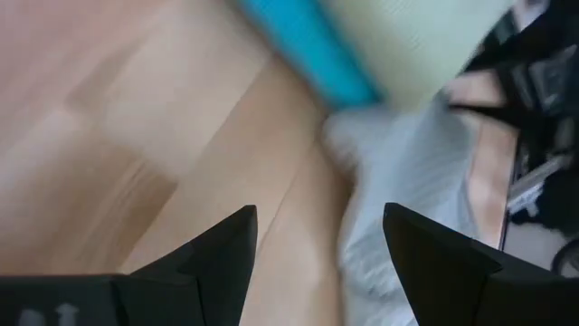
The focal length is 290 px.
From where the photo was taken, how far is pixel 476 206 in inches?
10.97

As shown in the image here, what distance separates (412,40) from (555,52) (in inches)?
5.33

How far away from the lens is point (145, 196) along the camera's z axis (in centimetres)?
10.1

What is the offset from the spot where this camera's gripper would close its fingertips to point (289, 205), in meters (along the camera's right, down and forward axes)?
(-0.012, -0.001, 0.030)

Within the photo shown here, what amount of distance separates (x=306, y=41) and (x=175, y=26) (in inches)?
2.06

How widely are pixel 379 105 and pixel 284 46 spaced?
0.05 meters

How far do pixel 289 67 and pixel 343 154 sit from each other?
0.05 meters

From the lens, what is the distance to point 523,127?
0.630 ft

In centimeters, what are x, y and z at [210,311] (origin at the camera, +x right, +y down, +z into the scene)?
(-1.8, 3.1, 6.3)

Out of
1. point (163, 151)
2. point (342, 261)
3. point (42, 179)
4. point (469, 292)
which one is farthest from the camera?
point (342, 261)

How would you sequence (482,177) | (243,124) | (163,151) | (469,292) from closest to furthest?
(469,292)
(163,151)
(243,124)
(482,177)

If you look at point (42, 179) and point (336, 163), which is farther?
point (336, 163)

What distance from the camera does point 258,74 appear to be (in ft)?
0.43

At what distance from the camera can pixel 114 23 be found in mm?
97

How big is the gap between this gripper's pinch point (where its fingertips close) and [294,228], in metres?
0.03

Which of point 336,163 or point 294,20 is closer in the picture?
point 294,20

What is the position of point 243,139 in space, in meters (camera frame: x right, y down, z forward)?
(-0.021, -0.012, 0.126)

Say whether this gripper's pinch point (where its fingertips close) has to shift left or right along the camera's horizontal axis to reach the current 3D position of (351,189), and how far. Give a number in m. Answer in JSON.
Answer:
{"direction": "right", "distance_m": 0.024}

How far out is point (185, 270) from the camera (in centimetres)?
6.0

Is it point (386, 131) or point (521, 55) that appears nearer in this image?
point (386, 131)

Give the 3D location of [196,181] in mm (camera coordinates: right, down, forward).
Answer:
(-37, 6, 112)

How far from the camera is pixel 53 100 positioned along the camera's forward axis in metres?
0.09

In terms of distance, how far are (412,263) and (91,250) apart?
0.10 m

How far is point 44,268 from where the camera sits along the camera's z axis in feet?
0.27

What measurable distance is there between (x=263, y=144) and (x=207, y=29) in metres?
0.05

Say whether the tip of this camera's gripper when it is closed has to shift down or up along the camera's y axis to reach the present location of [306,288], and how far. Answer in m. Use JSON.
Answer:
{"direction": "down", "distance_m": 0.041}

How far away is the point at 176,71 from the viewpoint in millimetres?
110
